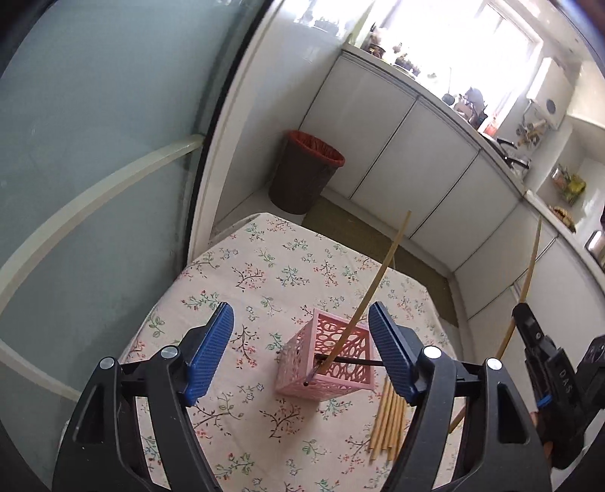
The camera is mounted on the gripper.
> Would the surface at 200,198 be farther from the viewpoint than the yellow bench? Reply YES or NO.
I don't see the yellow bench anywhere in the frame.
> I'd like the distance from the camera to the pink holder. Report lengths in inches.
8.3 inches
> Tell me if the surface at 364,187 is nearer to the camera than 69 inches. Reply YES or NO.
YES
